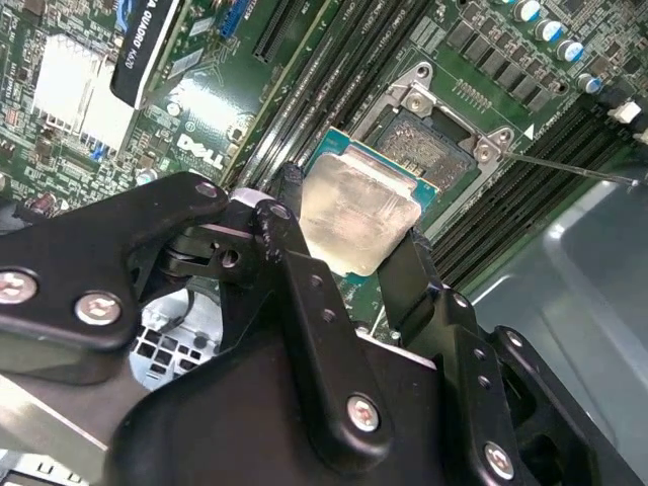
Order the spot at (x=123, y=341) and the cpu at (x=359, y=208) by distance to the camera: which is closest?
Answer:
spot at (x=123, y=341)
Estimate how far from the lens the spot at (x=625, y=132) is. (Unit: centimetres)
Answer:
19.1
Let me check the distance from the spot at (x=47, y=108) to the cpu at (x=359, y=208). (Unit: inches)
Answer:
6.6
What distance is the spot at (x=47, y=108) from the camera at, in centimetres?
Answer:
19.7
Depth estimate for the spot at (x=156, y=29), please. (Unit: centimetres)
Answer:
12.1
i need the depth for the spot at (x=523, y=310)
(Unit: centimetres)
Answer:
22.6
